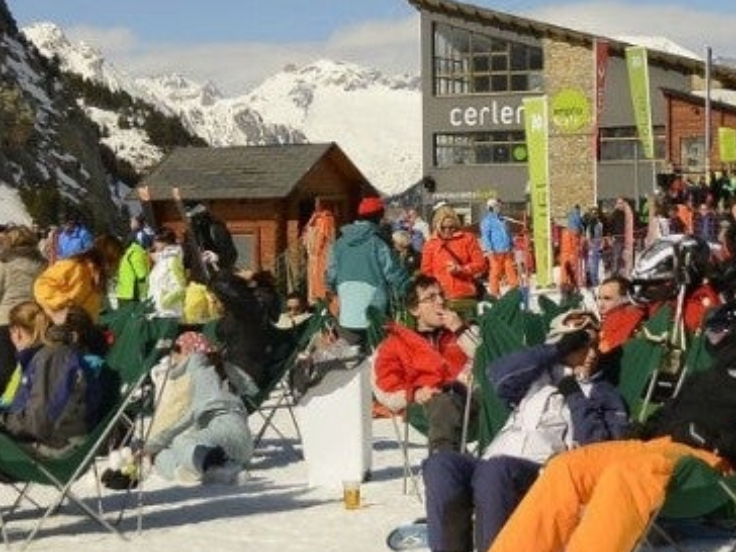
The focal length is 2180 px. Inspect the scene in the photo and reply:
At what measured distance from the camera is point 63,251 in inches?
651

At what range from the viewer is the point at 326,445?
8.60m

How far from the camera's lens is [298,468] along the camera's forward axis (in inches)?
377

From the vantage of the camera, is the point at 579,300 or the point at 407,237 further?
the point at 407,237

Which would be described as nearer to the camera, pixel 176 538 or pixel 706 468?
pixel 706 468

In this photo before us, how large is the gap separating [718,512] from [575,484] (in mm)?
835

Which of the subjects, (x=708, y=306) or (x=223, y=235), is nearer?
(x=708, y=306)

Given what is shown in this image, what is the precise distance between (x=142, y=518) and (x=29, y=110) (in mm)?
63256

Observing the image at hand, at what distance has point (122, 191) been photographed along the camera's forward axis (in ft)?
248

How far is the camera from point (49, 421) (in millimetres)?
7999

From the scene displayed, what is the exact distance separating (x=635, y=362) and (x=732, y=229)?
161cm

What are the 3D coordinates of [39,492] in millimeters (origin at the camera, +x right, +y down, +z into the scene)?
(-1324, 872, 8828)

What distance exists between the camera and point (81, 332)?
851 cm

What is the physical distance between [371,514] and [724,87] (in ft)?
145

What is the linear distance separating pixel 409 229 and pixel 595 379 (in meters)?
14.6

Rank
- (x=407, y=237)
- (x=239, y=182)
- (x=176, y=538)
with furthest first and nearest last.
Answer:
1. (x=239, y=182)
2. (x=407, y=237)
3. (x=176, y=538)

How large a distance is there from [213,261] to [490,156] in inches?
1593

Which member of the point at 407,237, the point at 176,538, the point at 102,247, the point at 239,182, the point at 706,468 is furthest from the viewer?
the point at 239,182

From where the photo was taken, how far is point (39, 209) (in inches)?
2392

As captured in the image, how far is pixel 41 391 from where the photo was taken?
26.5ft

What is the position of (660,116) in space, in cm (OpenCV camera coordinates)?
(644, -352, 4793)

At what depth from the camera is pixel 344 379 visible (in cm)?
886

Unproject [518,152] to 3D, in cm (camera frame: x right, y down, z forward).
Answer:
(337, -275, 4862)
